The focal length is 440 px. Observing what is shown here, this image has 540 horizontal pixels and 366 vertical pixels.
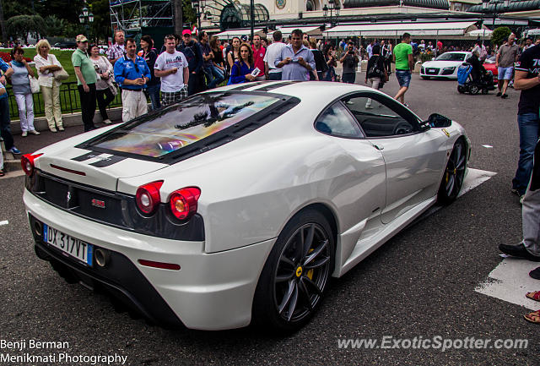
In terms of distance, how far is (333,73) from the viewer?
14461 mm

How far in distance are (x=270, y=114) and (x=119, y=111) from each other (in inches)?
323

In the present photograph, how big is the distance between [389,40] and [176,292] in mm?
46394

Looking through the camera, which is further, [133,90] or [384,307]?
[133,90]

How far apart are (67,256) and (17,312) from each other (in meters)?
0.76

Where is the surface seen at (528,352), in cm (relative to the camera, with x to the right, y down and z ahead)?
(143, 93, 243)

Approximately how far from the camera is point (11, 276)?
3.25m

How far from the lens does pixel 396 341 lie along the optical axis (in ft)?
8.27

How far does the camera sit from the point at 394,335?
8.43ft

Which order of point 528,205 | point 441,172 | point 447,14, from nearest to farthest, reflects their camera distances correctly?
point 528,205 → point 441,172 → point 447,14

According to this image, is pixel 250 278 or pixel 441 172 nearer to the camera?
pixel 250 278

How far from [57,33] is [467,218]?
256ft

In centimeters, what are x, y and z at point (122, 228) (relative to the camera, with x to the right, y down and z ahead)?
(-73, 23, 218)

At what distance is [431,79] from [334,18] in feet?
142

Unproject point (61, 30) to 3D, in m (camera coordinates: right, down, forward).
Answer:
(-33.15, -24.11, 70.00)

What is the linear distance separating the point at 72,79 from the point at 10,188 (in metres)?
14.1

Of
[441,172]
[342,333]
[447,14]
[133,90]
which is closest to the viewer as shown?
[342,333]

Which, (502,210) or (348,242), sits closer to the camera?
(348,242)

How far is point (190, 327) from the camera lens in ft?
7.09

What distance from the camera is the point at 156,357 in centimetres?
238

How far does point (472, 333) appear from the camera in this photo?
8.49 feet

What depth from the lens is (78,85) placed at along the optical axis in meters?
8.34

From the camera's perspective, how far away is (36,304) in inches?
114
